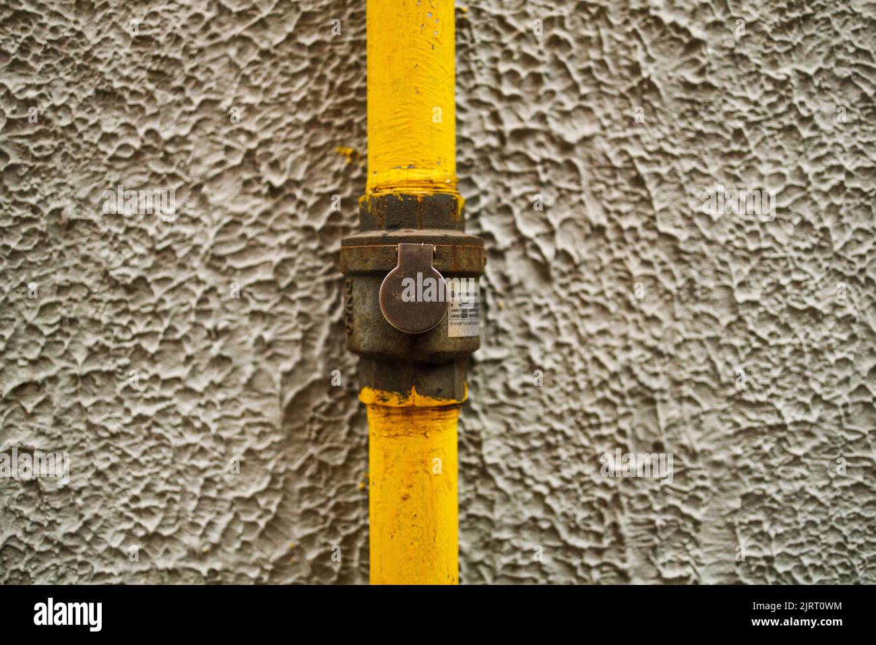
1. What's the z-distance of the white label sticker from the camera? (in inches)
10 in
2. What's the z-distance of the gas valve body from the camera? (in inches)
9 in
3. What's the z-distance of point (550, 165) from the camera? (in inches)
12 in
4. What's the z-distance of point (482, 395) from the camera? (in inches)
12 in
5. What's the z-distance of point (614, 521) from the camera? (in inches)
12 in
